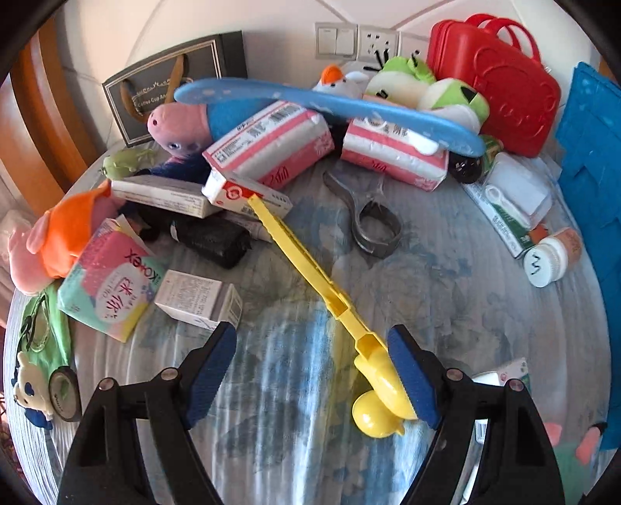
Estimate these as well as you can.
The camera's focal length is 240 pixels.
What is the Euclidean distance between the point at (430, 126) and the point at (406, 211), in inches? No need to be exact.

4

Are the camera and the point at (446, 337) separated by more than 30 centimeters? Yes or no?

No.

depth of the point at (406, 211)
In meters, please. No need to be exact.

0.23

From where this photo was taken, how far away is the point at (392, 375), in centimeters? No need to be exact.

11

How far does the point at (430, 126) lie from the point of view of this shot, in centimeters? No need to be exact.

14

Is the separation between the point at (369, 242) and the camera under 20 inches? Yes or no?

Yes.

